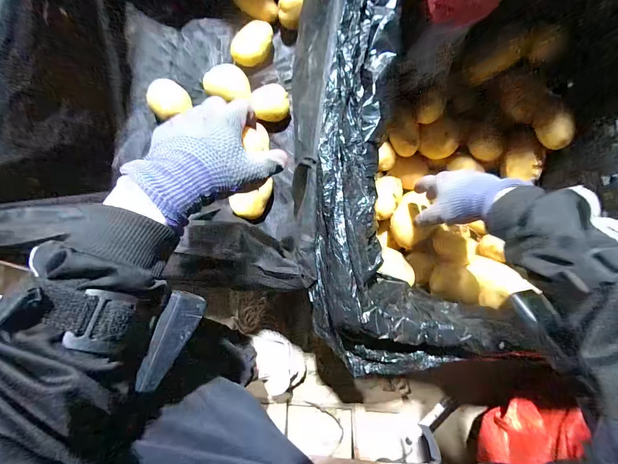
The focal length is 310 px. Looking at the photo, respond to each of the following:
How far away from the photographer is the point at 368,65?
320 millimetres

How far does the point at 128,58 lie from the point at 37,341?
0.520 meters

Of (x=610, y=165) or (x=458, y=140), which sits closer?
(x=610, y=165)

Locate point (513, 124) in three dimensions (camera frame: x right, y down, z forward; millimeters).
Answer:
(316, -166, 474)

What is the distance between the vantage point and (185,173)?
0.219m

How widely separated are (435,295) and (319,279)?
22.8 centimetres

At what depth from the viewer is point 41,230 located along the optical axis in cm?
33.2

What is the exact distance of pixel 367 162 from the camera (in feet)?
1.030

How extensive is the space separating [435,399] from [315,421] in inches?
9.89

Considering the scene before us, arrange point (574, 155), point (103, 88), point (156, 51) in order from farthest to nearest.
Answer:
point (156, 51), point (103, 88), point (574, 155)

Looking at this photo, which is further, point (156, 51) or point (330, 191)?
point (156, 51)

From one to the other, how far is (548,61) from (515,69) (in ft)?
0.126

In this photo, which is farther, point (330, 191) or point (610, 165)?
point (610, 165)

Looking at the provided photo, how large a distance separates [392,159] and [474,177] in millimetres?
180

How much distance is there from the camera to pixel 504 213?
0.289 m

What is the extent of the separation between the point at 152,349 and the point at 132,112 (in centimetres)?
48.5

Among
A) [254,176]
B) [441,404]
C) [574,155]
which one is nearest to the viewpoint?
[254,176]

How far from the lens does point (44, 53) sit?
1.281 ft

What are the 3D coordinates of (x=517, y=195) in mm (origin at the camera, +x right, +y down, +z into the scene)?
(197, -35, 289)

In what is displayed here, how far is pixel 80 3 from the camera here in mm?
428

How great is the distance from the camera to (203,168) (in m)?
0.228

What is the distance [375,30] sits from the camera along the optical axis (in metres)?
0.315

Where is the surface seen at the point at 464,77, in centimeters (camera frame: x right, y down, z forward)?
(23.8, -23.6, 47.0)
